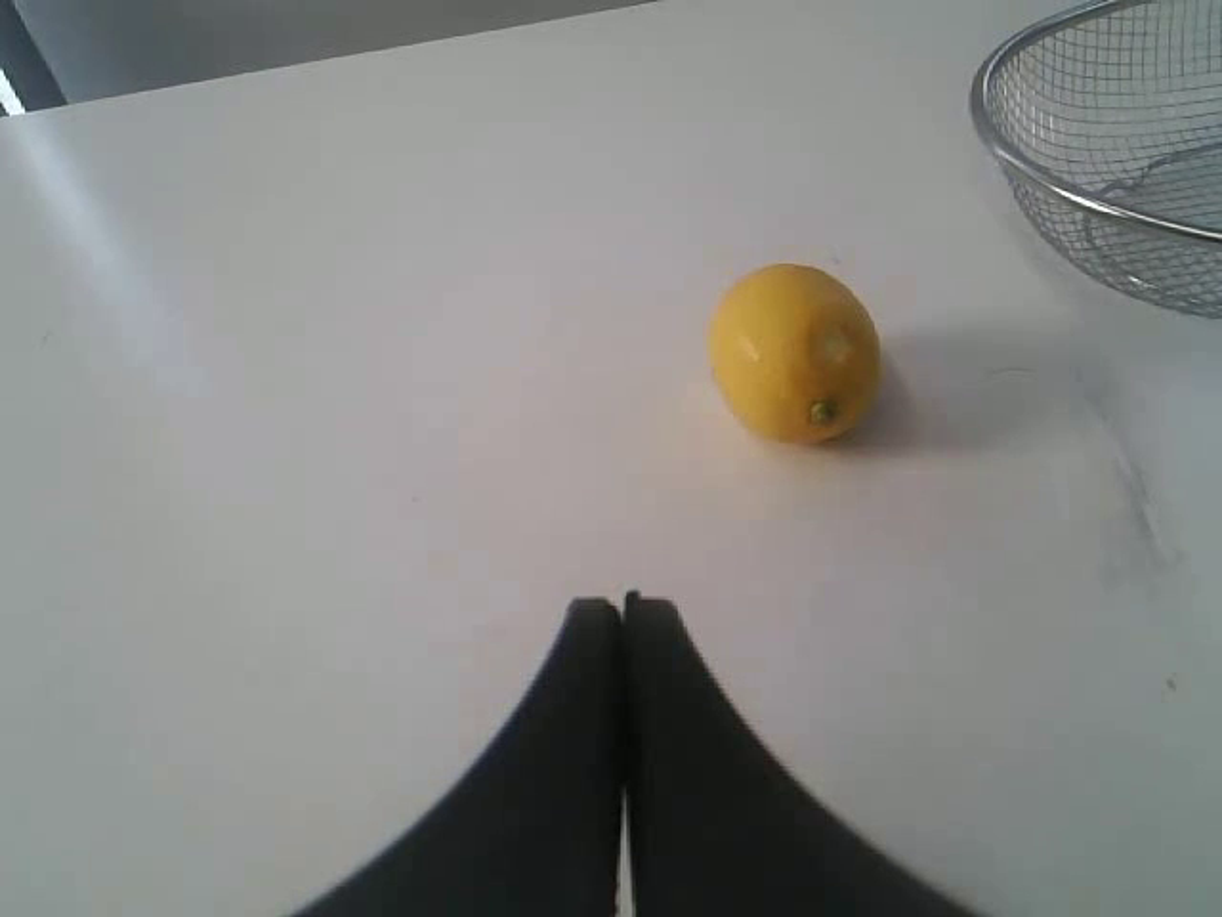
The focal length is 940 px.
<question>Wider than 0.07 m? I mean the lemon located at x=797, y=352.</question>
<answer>No</answer>
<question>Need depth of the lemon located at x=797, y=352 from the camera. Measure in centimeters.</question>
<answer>Its depth is about 28.2 cm.</answer>
